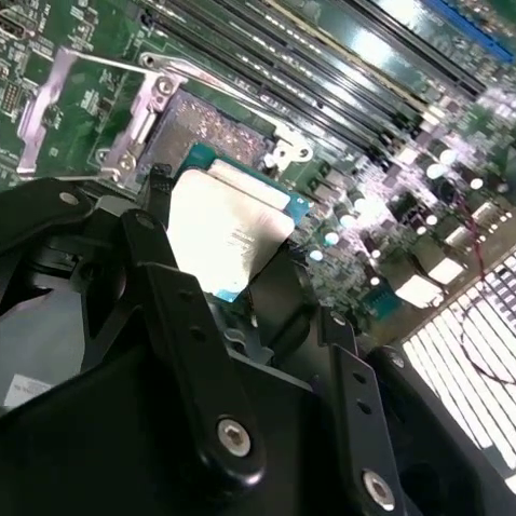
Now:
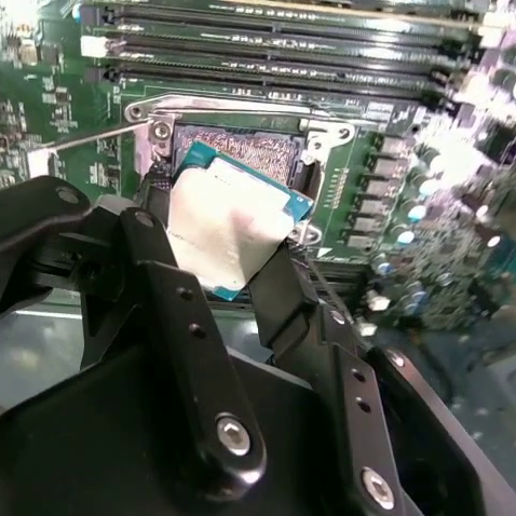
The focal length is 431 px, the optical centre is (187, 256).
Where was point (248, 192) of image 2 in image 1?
moved
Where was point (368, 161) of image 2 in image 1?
[312, 183]
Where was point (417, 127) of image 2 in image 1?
[356, 171]
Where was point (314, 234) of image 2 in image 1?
hidden
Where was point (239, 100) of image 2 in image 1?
[236, 90]
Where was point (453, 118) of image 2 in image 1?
[384, 173]
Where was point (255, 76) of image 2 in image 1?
[258, 76]
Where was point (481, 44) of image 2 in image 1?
[421, 126]
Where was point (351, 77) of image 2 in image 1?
[326, 110]
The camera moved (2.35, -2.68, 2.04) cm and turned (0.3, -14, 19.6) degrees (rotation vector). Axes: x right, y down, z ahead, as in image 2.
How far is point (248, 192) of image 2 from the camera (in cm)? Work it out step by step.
Same point in image 1: it moved, so can't triangulate
Estimated depth ≈ 13.8 cm
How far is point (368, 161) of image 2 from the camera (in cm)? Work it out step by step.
Same point in image 1: (312, 183)
Lens distortion: small
Corrected for the turn = (312, 183) rotated by (-0.3, 14, -19.6) degrees = (399, 118)
Disparity in y = 118 − 161 = -43 px
Pixels from centre = 118 − 256 = -138 px
Depth = (focal length × move down − pixels from centre × move ahead) / disparity = (431 × (-2.68) − (-138) × 2.04) / (-43) = (-1155.08 − (-281.52)) / (-43) = -873.56 / (-43) = 20.3 cm
